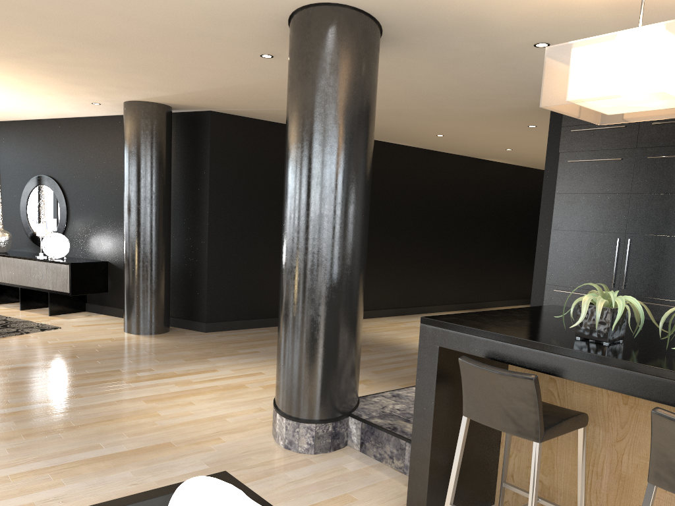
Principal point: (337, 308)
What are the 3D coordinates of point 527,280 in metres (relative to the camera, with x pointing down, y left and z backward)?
(-0.58, -3.87, -11.89)

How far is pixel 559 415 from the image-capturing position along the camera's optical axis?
2.45m

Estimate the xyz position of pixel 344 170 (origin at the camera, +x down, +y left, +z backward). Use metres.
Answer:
(-0.84, -0.04, -3.54)

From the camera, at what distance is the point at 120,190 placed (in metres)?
7.88

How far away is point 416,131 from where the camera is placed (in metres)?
7.77

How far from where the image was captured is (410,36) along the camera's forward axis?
3870 millimetres

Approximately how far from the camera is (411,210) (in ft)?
31.1

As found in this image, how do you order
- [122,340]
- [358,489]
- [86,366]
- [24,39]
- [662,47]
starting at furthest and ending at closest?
[122,340] > [86,366] > [24,39] > [358,489] > [662,47]

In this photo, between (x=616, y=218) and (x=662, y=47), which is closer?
(x=662, y=47)

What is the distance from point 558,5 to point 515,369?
2.01 metres

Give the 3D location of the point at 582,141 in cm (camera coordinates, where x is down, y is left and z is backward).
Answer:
(-152, -223, -531)

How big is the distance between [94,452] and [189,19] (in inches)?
111

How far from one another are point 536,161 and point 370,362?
20.0 ft

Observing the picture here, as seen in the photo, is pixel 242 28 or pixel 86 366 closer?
pixel 242 28

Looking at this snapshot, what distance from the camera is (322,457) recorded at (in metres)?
3.72

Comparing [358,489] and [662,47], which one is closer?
[662,47]

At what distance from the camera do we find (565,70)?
2.47m

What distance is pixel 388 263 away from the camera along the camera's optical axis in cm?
932

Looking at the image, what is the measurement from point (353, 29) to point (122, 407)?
10.3 ft

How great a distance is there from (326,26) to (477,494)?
276 cm

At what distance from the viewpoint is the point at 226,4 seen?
3.47m

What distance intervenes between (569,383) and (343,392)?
149cm

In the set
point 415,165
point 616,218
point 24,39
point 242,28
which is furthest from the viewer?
point 415,165
